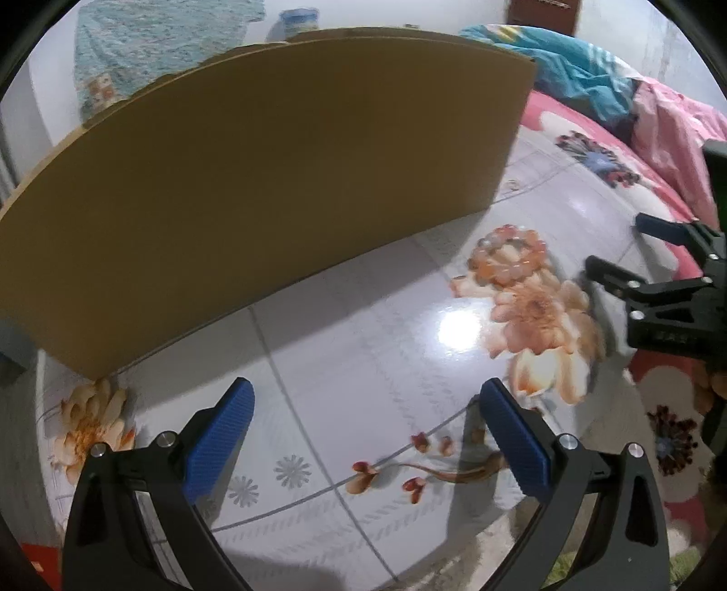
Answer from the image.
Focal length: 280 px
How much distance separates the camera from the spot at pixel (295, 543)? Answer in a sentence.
From where the picture was taken, the spot at pixel (295, 543) is about 7.6 centimetres away.
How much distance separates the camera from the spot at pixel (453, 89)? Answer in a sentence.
From where the picture was taken, the spot at pixel (453, 89) is about 8.1 centimetres away.
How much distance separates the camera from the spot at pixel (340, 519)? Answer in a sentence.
From where the picture was taken, the spot at pixel (340, 519) is about 8.3 centimetres away.
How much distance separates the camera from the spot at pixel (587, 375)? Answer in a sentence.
From where the picture was taken, the spot at pixel (587, 375) is about 11.3 centimetres away.
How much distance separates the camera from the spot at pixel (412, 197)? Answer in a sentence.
From where the picture was taken, the spot at pixel (412, 197) is about 13.2 centimetres away.
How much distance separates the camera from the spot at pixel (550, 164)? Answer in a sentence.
From where the picture was taken, the spot at pixel (550, 164) is about 21.0 centimetres away.
